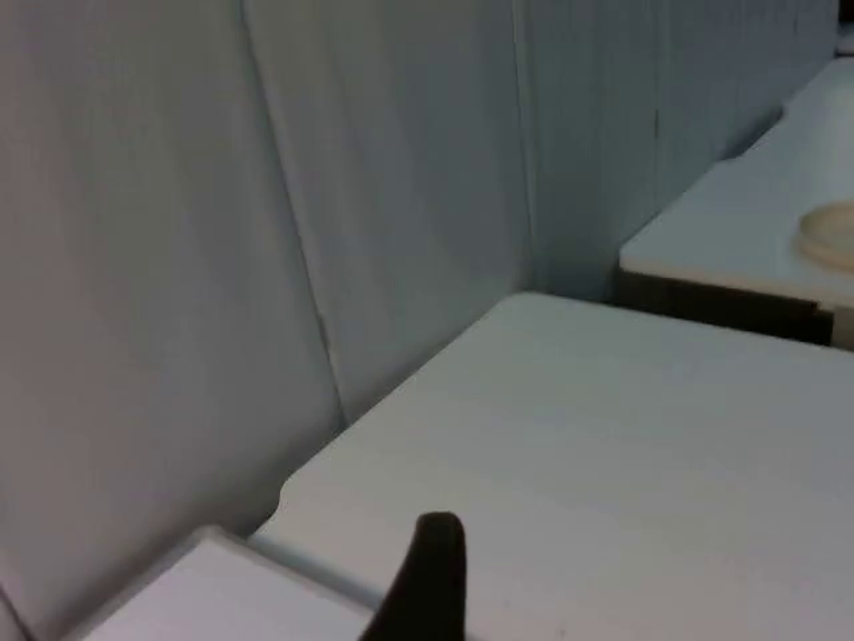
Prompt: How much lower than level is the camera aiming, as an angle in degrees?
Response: approx. 29 degrees

